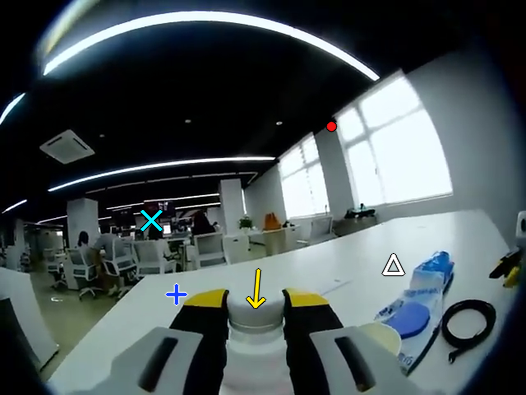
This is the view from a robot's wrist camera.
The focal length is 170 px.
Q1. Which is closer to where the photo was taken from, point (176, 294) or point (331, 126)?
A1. point (176, 294)

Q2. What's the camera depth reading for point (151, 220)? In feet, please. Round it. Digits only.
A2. 10

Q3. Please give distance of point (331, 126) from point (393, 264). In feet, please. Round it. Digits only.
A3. 11

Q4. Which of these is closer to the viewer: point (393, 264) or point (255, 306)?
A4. point (255, 306)

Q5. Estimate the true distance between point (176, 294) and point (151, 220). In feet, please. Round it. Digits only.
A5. 10

